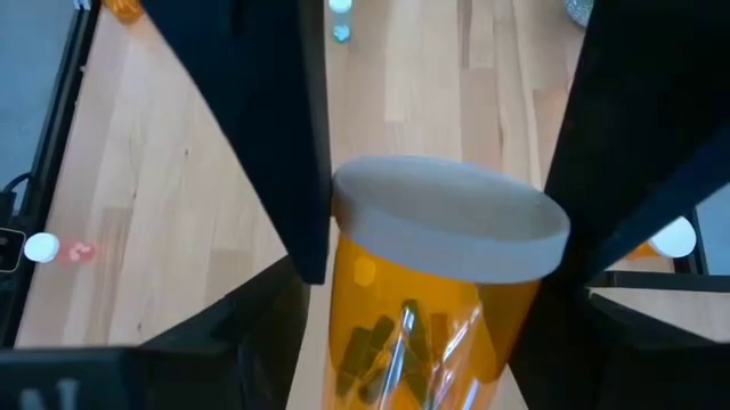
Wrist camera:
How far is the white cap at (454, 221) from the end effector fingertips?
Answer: ~5cm
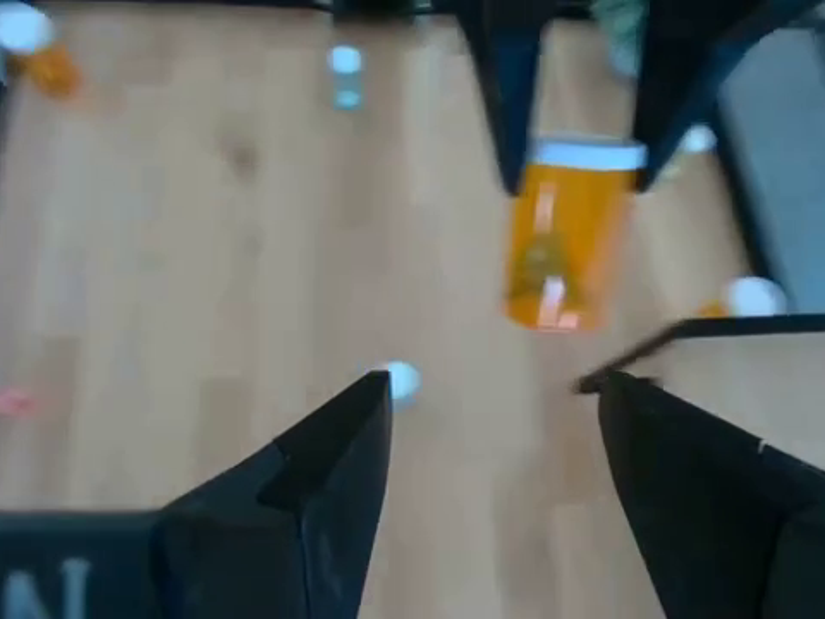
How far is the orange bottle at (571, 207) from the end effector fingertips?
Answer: ~10cm
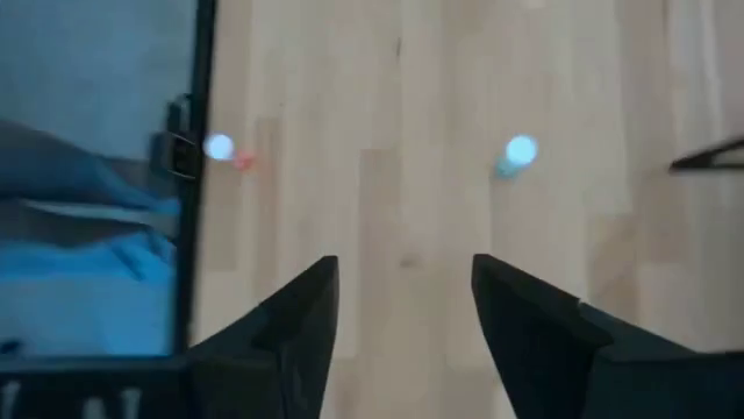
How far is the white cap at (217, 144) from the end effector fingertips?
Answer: ~34cm
